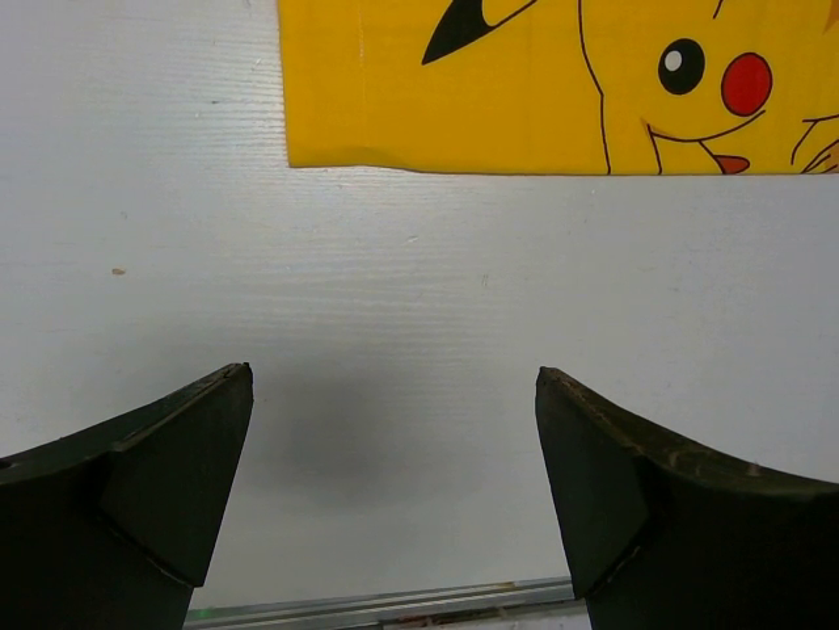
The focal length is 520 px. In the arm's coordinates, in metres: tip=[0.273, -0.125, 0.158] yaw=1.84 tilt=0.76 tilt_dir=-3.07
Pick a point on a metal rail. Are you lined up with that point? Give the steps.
Metal rail: at (380, 608)
Going straight down, the gripper lands at: (353, 312)
Offset right in the image ≈ 0.016 m
Offset up in the image ≈ -0.195 m
Image right, in the arm's axes = (cos(yaw), sin(yaw)) = (cos(1.84), sin(1.84)) = (-0.266, 0.964)
Image up, in the arm's axes = (-sin(yaw), cos(yaw)) = (-0.964, -0.266)
Move = offset right × image right + offset up × image up = 0.016 × (-0.266, 0.964) + (-0.195) × (-0.964, -0.266) = (0.184, 0.067) m
New position = tip + move = (0.273, -0.125) + (0.184, 0.067) = (0.457, -0.058) m
Length of the move = √(0.184² + 0.067²) = 0.196 m
Lined up (within 0.02 m)? 0.196 ≥ 0.02, so no
